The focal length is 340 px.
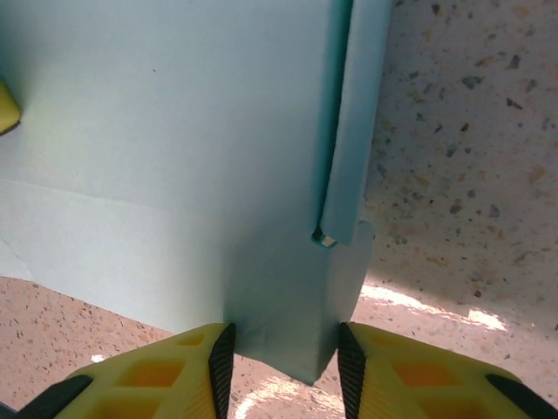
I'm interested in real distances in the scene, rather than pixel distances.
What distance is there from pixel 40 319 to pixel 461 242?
0.222 m

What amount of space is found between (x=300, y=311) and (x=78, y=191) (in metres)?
0.073

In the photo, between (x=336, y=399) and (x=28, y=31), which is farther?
(x=336, y=399)

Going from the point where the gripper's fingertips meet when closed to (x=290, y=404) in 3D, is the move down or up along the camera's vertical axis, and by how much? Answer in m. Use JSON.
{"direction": "down", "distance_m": 0.045}

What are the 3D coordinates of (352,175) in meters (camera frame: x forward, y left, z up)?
(0.068, -0.014, 0.007)

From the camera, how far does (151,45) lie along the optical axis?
77 mm

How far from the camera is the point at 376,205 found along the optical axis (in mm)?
107

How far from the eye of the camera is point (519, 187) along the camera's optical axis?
0.091 m

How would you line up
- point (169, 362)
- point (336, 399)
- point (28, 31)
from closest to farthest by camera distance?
point (169, 362), point (28, 31), point (336, 399)

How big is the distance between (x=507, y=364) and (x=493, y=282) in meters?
0.027

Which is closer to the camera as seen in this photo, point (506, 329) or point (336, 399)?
point (506, 329)

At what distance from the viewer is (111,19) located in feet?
0.260

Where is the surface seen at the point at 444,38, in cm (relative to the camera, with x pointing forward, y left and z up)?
(8.9, -4.3, 4.6)

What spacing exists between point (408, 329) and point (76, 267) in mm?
112

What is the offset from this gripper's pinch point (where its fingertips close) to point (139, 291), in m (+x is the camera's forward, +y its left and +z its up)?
(0.010, 0.044, 0.011)

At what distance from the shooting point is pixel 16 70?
94mm

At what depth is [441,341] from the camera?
110mm

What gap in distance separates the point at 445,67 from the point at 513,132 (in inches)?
0.97

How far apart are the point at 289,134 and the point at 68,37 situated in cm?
6.4

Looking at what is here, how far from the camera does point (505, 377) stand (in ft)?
0.201

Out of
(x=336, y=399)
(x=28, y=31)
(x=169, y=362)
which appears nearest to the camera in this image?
(x=169, y=362)

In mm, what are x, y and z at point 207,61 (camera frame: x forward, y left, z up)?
(73, 15, 32)

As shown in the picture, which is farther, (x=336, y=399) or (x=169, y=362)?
(x=336, y=399)

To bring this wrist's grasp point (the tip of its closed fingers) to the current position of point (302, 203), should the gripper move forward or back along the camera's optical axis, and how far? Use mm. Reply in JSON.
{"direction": "back", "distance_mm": 19}

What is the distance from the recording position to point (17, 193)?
0.111 metres

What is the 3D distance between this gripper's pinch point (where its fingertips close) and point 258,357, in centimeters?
0.9

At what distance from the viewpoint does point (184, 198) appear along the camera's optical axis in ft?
0.278
